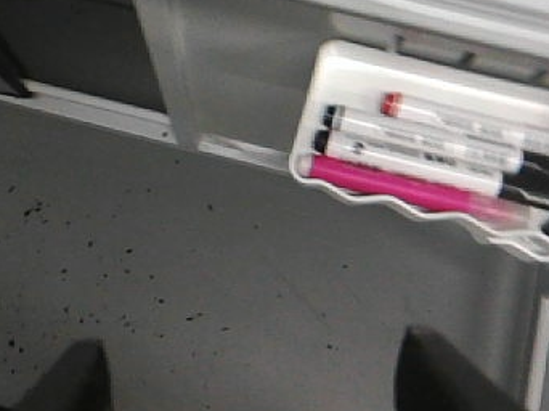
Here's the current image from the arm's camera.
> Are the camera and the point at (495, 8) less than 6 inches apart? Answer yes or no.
No.
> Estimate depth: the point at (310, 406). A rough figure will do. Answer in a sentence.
The range from the camera to the point at (310, 406) is 42 inches.
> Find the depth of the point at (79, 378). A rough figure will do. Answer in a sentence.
The picture puts the point at (79, 378) at a depth of 4 inches.
